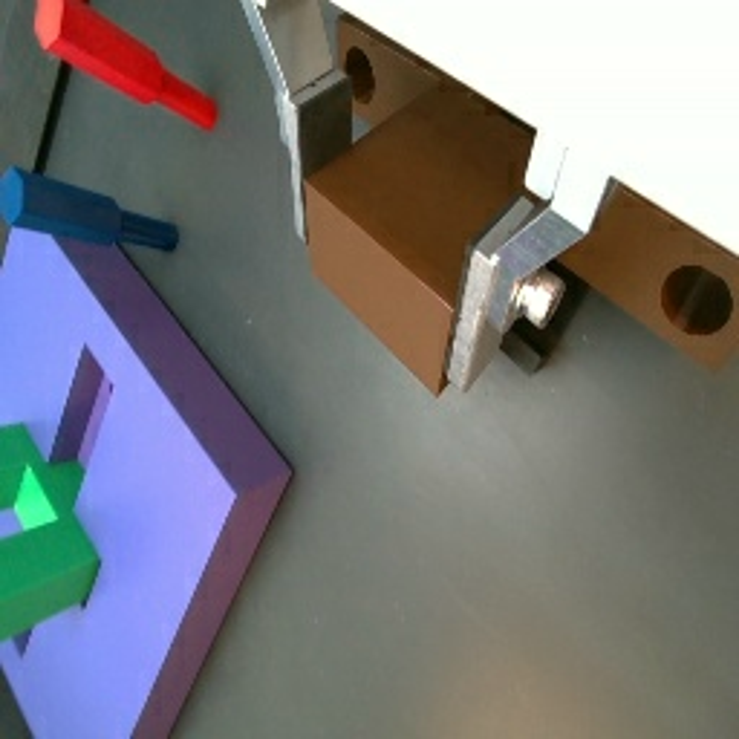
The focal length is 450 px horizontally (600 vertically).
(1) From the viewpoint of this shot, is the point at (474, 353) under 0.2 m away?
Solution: yes
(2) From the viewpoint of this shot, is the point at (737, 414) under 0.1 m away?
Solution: no
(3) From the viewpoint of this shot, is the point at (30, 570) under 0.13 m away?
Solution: no
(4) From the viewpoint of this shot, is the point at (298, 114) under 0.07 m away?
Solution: no
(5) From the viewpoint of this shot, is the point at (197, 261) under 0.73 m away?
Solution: yes
